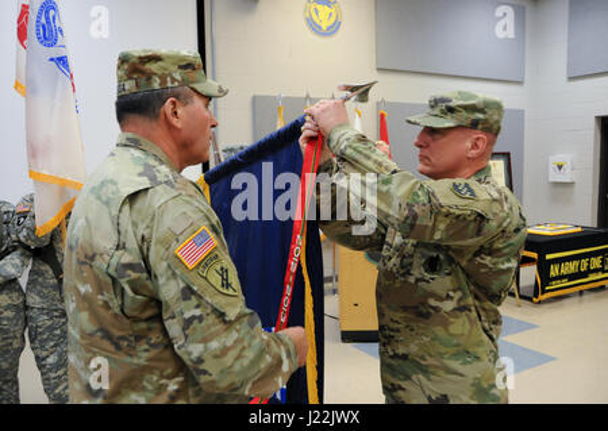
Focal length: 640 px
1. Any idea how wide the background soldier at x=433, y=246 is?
roughly 0.53 metres
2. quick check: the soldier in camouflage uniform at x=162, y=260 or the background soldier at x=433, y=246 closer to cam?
The nearer one is the soldier in camouflage uniform.
